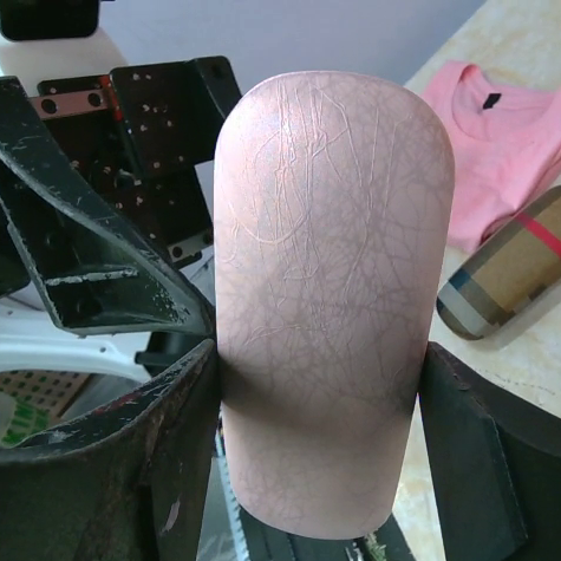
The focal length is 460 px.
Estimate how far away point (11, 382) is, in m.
0.741
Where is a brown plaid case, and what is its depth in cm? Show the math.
Location: (558, 229)
Endpoints: (496, 231), (546, 288)
Span in pixels = √((546 − 496)² + (288 − 231)²) = 76 px
True span ≈ 6.3 cm
Depth = focal length × true span / span in pixels = 460 × 6.3 / 76 = 38.1 cm
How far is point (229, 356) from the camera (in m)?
0.126
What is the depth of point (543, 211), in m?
0.379
